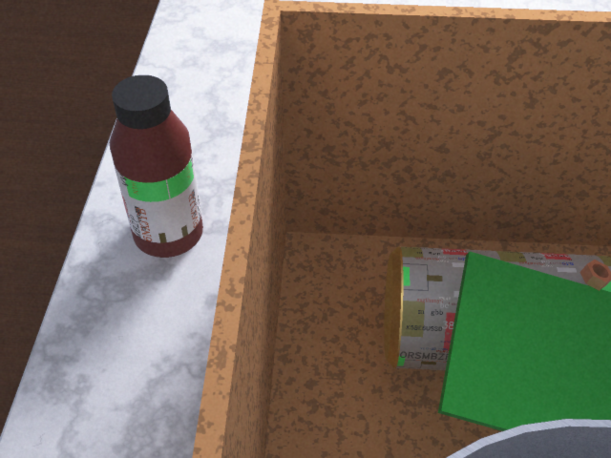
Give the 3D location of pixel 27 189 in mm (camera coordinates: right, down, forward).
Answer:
(-543, -77, 1548)

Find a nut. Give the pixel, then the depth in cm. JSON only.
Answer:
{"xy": [596, 275], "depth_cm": 39.0}

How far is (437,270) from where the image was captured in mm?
409

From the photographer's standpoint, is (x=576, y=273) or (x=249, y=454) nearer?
(x=249, y=454)

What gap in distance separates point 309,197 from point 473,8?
155mm

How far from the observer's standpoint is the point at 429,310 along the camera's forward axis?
15.79 inches

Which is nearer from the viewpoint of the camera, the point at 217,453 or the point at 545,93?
the point at 217,453

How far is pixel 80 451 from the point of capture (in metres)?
0.418

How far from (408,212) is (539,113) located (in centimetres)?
10.5

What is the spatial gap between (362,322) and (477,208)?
0.328 ft

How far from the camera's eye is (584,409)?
0.369 meters

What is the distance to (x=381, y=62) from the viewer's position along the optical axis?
1.328 feet

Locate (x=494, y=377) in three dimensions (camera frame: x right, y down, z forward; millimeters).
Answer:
(88, 69, 369)

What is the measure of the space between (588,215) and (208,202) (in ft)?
0.796

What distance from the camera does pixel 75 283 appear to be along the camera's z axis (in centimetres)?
48.9

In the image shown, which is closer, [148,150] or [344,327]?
[148,150]

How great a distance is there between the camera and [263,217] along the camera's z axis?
0.340 meters

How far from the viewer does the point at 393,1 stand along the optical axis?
68.3 cm
